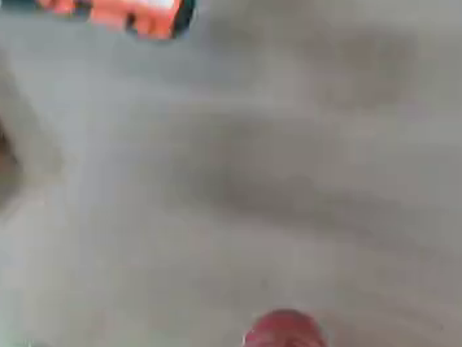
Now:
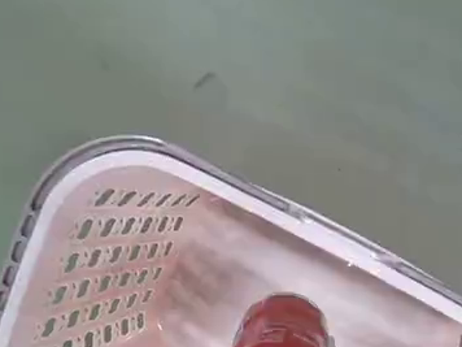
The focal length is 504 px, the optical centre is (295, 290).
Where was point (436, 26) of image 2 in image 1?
[410, 225]
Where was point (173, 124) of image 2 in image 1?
[251, 311]
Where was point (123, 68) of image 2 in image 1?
[215, 279]
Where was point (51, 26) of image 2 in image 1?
[170, 260]
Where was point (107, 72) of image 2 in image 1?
[206, 283]
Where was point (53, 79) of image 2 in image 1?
[177, 291]
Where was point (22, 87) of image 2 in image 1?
[161, 298]
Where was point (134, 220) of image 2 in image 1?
out of view
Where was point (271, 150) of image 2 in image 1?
[317, 322]
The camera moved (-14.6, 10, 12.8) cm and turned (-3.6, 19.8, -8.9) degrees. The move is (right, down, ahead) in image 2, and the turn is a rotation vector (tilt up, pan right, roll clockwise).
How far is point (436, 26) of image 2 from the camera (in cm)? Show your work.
Match in image 1: (410, 225)
Lens distortion: small
Without the rotation = (410, 225) rotated by (3.6, -19.8, 8.9) degrees = (246, 199)
Shift in x = 246 - 436 = -190 px
Pixels from centre = 246 - 295 = -49 px
Depth = (focal length · move right - pixels from centre · move ahead) / shift = (504 · (-14.6) - (-49) · 12.8) / (-190) = (-7358.4 - (-627.2)) / (-190) = -6731.2 / (-190) = 35.4 cm
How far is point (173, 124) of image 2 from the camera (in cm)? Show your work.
Match in image 1: (251, 311)
Lens distortion: small
Without the rotation = (251, 311) rotated by (3.6, -19.8, 8.9) degrees = (62, 257)
Shift in y = 257 - 124 = 133 px
Pixels from centre = 257 - 290 = -33 px
Depth = (focal length · move down - pixels from centre · move ahead) / shift = (504 · 10 - (-33) · 12.8) / 133 = (5040 - (-422.4)) / 133 = 5462.4 / 133 = 41.1 cm
